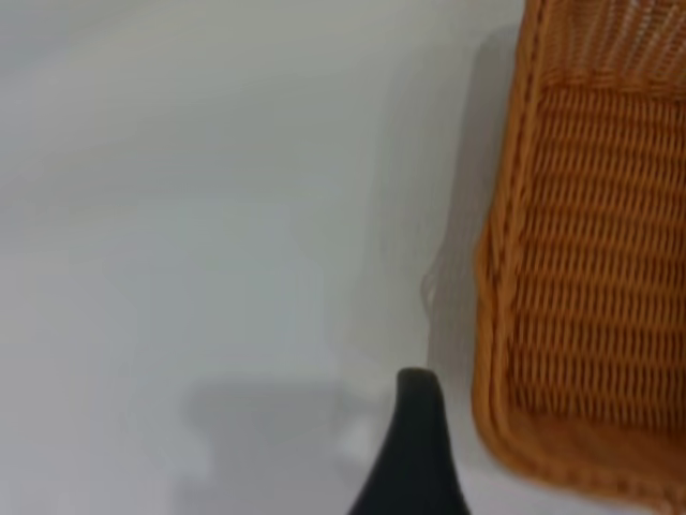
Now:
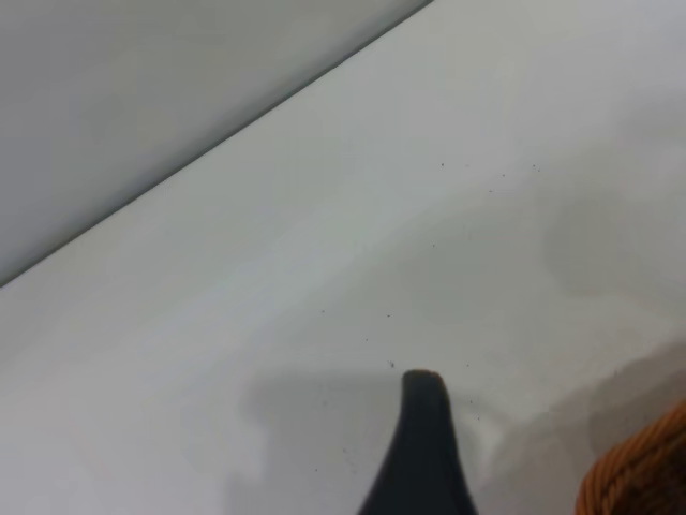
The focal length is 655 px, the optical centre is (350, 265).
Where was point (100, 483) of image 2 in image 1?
[180, 128]
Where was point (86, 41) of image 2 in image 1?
out of view
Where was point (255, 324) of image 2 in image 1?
[343, 60]
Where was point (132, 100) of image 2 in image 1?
out of view
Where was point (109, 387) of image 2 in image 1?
[211, 62]
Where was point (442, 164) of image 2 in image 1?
out of view
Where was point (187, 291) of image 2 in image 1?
[297, 15]
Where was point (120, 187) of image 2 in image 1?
out of view
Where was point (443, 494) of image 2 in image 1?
on the gripper
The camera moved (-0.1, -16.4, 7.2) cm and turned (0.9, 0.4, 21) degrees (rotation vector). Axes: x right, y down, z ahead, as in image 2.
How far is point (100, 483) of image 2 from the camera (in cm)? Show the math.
In image 1: (180, 128)
Lens distortion: small
Corrected for the turn = (180, 128) rotated by (-0.9, -0.4, -21) degrees = (140, 209)
Parallax in y = 209 - 483 = -274 px
Pixels from centre = 209 - 265 = -56 px
Depth = (focal length * move down - pixels from centre * move ahead) / parallax = (655 * (-16.4) - (-56) * 7.2) / (-274) = (-10742 - (-403.2)) / (-274) = -10338.8 / (-274) = 37.7 cm
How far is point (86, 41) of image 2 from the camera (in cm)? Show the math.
In image 1: out of view, so can't triangulate
Estimated depth: about 39.0 cm
